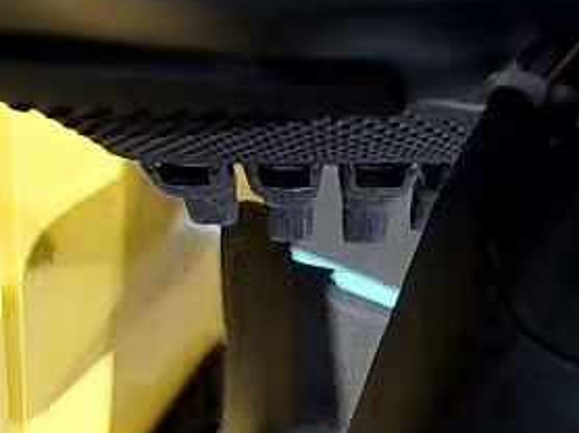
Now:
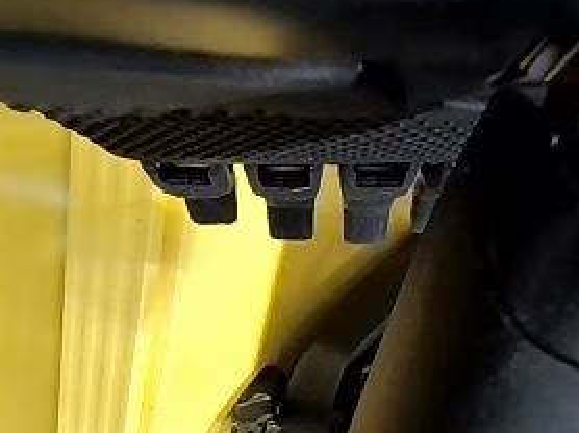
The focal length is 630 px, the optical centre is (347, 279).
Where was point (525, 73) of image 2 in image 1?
on the gripper
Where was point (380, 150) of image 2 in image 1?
on the gripper
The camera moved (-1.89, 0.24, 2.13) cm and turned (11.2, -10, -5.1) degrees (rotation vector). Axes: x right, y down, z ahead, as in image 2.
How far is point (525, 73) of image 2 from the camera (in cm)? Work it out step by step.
Same point in image 1: it moves with the camera, so can't triangulate
Depth ≈ 7.5 cm
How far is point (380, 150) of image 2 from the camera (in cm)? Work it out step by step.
Same point in image 1: it moves with the camera, so can't triangulate
Depth ≈ 12.8 cm
